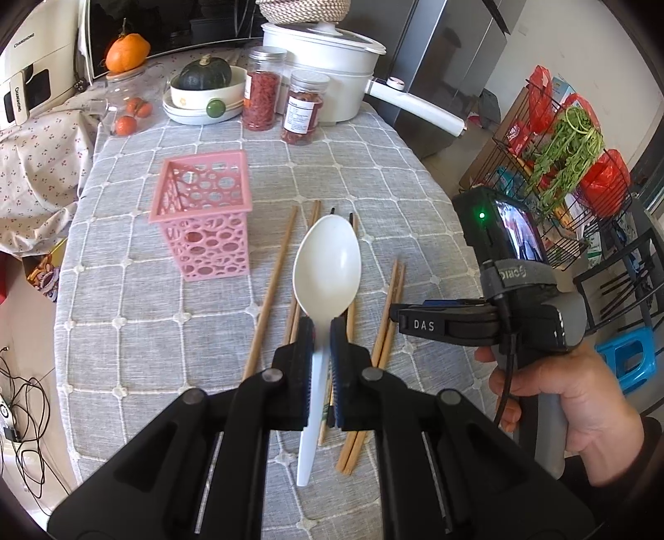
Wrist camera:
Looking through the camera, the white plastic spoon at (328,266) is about 5.6 inches away.
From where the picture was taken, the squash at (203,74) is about 12.2 inches away.
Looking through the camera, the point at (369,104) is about 21.4 inches away.
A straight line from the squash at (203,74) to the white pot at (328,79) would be 8.4 inches long.
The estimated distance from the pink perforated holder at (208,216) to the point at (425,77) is 25.5 inches.
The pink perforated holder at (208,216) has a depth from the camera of 6.6 inches.
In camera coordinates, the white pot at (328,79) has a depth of 12.1 inches.
